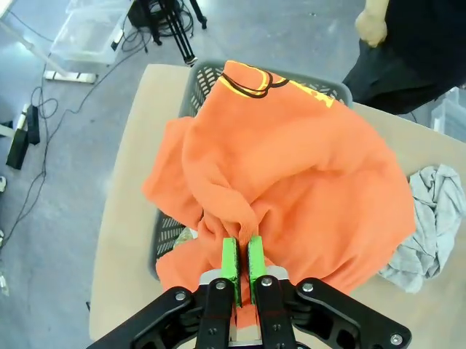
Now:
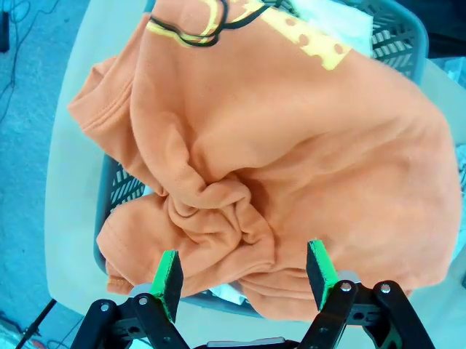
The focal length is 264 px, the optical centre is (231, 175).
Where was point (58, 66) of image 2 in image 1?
[87, 161]
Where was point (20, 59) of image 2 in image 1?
[50, 152]
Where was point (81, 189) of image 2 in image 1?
[128, 239]
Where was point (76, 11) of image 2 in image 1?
[100, 113]
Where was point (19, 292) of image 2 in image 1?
out of view
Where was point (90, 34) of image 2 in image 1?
[134, 127]
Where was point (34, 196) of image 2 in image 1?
[63, 279]
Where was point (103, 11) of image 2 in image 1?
[142, 111]
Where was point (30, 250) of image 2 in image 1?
[56, 330]
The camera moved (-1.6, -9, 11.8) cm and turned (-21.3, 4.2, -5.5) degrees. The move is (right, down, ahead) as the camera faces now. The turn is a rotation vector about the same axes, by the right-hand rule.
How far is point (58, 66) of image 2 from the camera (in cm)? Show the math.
Same point in image 1: (87, 161)
Lens distortion: too large to triangulate
Estimated depth ≈ 107.5 cm
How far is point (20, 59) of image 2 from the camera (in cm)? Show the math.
Same point in image 1: (50, 152)
Lens distortion: too large to triangulate
Estimated depth ≈ 104.7 cm
